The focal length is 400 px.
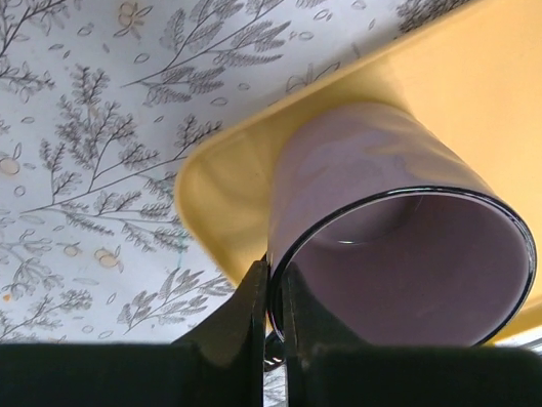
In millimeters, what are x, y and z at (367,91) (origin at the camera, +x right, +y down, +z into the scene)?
(44, -51, 182)

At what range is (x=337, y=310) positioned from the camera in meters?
0.169

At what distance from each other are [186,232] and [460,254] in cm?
13.8

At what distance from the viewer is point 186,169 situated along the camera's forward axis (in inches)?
7.38

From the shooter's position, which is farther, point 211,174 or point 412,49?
point 211,174

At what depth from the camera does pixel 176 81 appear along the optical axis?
0.178 meters

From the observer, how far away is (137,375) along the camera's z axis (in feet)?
0.107

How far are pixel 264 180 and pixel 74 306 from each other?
0.477 ft

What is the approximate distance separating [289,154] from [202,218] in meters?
0.060

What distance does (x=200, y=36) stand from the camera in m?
0.169

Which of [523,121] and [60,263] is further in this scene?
[60,263]

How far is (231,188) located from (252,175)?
0.042 ft

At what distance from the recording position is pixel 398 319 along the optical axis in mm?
163

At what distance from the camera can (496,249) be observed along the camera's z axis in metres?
0.141

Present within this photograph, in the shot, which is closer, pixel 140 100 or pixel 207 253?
pixel 140 100

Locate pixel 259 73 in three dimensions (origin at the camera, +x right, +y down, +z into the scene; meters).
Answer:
(-0.005, -0.058, 0.179)

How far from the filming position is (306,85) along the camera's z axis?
0.182m

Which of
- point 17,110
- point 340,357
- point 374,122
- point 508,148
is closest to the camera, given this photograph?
point 340,357

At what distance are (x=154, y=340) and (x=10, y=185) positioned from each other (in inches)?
5.15

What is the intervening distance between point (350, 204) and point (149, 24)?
0.116 meters

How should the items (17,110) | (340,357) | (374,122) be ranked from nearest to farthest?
(340,357) < (374,122) < (17,110)

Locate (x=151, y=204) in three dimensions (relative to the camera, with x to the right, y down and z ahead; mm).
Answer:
(-62, 1, 210)

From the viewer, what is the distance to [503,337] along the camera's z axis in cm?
26.7
